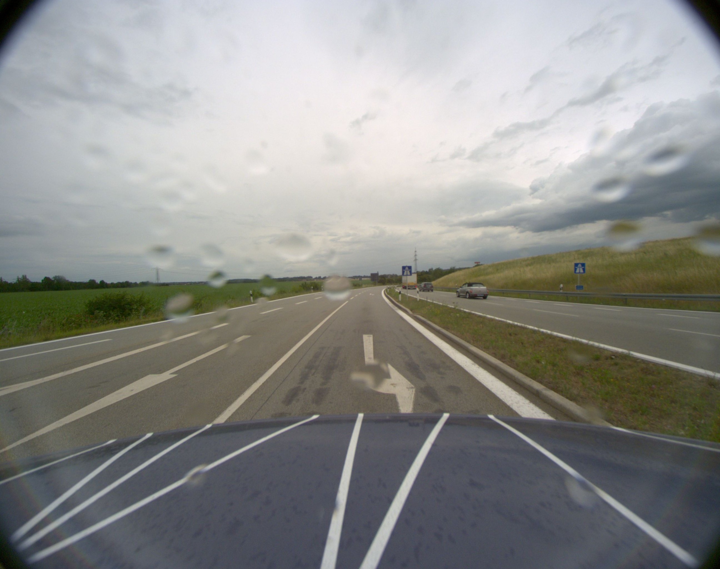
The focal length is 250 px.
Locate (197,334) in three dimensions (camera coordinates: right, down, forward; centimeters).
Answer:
(-537, 153, 829)

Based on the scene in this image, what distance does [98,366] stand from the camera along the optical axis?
5233mm

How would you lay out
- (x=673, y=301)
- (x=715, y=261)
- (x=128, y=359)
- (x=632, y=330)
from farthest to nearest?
(x=715, y=261), (x=673, y=301), (x=632, y=330), (x=128, y=359)

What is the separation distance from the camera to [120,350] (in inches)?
259

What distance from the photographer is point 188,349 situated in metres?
6.45

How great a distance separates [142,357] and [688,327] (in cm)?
1587

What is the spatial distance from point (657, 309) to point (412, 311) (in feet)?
43.8

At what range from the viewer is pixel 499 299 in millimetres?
23860

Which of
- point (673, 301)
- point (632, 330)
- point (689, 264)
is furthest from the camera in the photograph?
point (689, 264)

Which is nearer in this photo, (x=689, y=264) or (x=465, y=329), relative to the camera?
(x=465, y=329)

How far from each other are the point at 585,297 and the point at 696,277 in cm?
727

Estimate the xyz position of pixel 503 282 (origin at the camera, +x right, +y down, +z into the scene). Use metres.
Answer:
(19.97, -0.73, 35.59)

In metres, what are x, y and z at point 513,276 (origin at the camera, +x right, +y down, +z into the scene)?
(22.35, -1.60, 37.24)

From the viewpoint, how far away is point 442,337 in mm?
6945

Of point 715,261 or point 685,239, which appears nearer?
point 715,261

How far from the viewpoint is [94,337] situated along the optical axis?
29.8ft

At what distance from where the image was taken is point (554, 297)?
22121 mm

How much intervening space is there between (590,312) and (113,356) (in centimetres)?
1874

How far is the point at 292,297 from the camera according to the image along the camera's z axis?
94.7 feet

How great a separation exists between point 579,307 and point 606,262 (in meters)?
21.0

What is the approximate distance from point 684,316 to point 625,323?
4476 millimetres

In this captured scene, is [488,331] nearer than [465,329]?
Yes

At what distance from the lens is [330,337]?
7.59m
